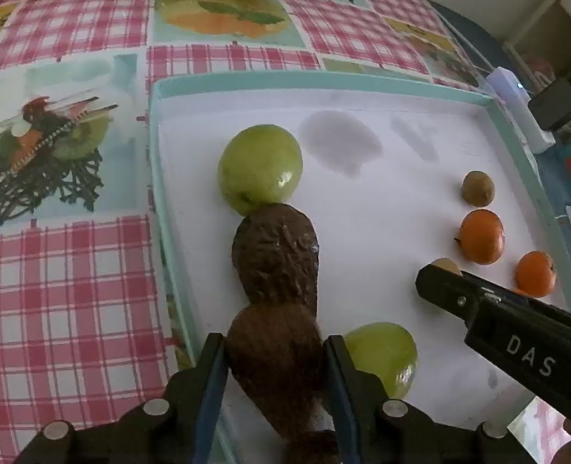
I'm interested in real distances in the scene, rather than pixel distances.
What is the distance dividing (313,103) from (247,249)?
4.83 inches

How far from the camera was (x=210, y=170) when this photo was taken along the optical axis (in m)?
0.173

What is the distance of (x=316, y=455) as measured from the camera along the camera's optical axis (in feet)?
0.368

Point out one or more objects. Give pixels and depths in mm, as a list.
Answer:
- green fruit (259, 163): 146 mm
- dark brown avocado (274, 362): 102 mm

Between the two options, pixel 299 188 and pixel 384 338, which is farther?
pixel 299 188

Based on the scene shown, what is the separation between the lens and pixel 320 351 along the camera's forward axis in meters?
0.109

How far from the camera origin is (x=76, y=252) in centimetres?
13.9

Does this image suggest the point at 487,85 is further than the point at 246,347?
Yes

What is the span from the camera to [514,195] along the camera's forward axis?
0.262 meters

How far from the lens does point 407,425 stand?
67 mm

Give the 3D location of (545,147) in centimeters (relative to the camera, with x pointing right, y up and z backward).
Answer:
(32.4, 11.1, -32.5)

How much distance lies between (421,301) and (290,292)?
0.302 ft

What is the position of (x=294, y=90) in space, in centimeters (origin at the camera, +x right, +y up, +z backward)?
(0.6, 8.7, -19.8)

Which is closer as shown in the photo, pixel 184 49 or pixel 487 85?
pixel 184 49

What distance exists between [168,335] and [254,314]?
0.054m

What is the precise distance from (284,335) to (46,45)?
24.9 cm

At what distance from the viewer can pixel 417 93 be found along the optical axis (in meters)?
0.235

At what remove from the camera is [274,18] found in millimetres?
247
